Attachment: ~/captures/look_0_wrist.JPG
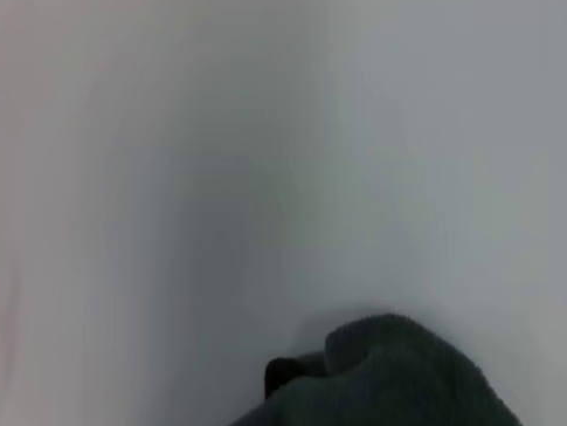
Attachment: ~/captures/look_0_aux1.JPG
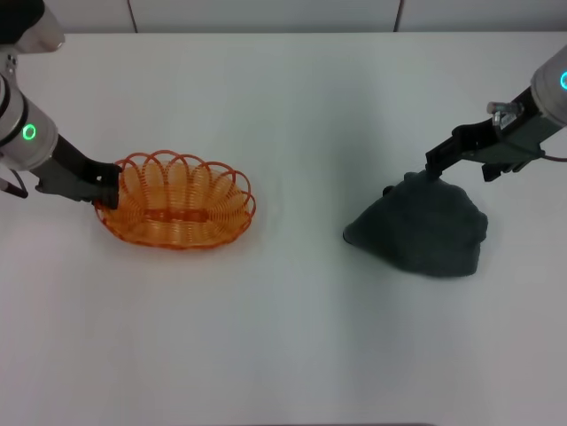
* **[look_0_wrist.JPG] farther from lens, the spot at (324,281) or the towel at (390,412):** The spot at (324,281)
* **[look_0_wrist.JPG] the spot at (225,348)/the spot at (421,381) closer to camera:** The spot at (421,381)
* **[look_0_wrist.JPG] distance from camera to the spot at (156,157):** 32.3 centimeters
